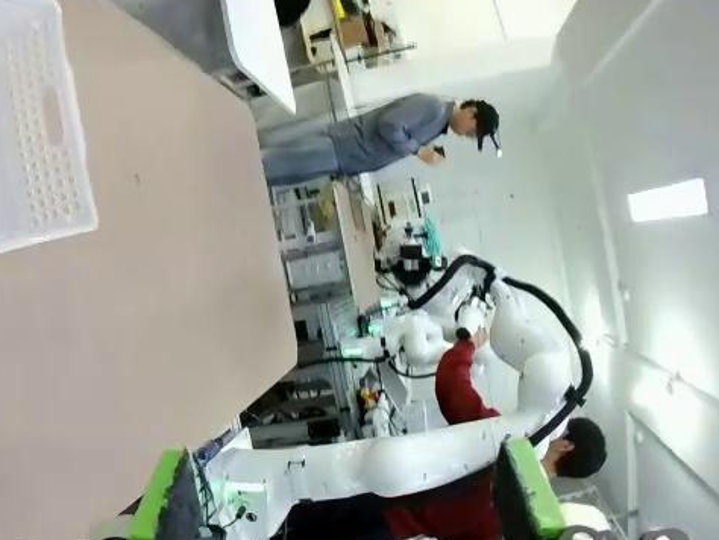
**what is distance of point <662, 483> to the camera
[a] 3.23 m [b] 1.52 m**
[a]

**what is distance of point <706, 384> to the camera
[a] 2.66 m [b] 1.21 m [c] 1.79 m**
[a]

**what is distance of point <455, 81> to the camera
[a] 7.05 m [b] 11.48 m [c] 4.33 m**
[c]

